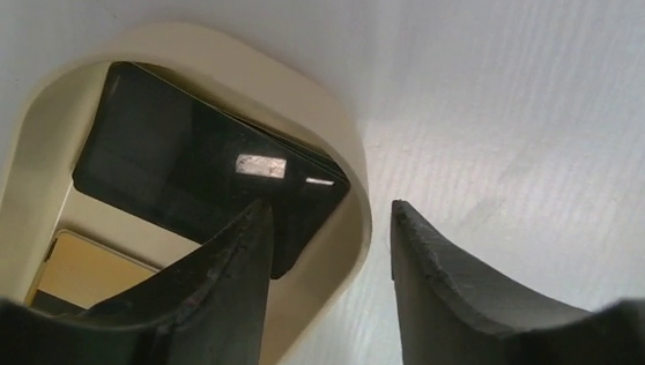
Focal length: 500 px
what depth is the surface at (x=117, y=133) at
I'd say 170 millimeters.

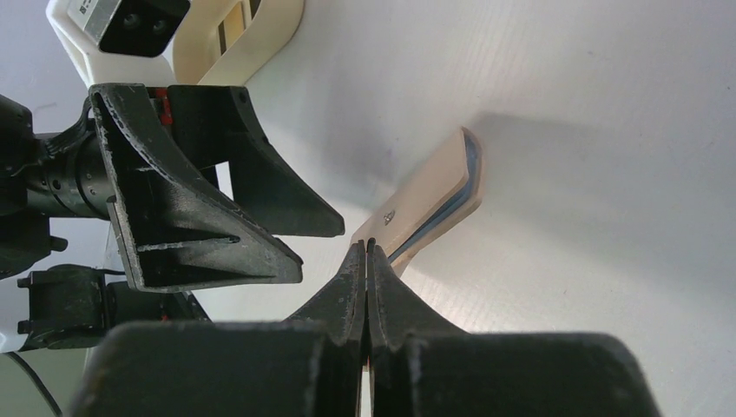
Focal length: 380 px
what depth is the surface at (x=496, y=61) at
I'd say 209 millimeters.

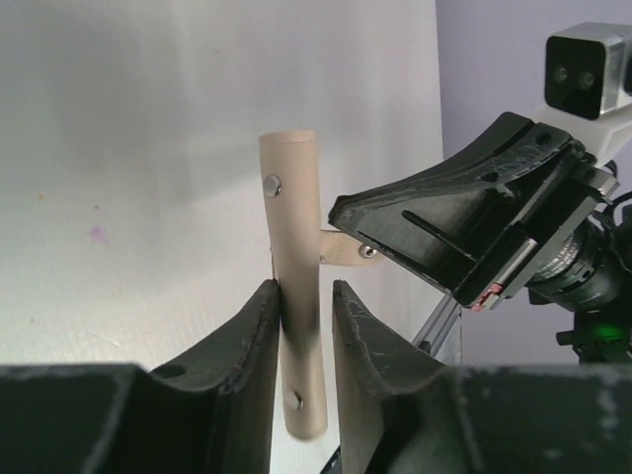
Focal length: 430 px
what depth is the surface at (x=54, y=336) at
I'd say 175 millimeters.

